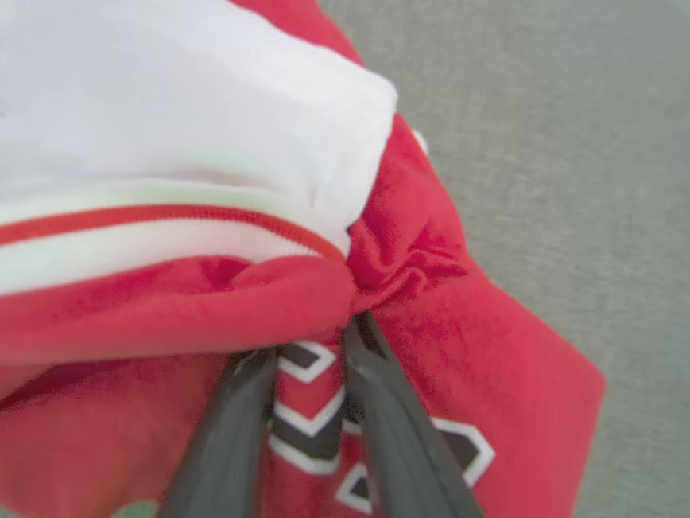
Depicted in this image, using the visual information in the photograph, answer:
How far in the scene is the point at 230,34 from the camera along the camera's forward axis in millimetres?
119

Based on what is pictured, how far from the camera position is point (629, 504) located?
16.3 cm

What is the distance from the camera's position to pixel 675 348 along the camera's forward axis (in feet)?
0.597

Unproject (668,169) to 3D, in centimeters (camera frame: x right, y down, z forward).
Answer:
(16.2, -4.5, 20.4)

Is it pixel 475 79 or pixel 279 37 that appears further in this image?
pixel 475 79

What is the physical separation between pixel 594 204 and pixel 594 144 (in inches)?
1.22

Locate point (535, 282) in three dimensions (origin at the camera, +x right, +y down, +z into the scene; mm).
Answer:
(77, 10, 166)

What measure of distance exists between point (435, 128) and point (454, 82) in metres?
0.027

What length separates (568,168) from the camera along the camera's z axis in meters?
0.183

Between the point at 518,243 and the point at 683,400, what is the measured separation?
0.102 m

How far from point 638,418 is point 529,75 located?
6.19 inches

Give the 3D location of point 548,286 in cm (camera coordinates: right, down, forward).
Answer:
(8.3, 1.1, 16.7)

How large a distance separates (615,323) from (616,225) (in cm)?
4.4

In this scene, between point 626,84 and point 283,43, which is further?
point 626,84

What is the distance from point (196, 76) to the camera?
115mm

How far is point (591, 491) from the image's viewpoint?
0.159 m

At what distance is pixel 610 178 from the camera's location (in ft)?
0.621

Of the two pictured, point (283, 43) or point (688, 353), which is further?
point (688, 353)

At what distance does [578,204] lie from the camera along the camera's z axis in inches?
7.09

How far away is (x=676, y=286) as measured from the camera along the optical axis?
0.189 m

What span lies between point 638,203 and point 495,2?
0.390 ft
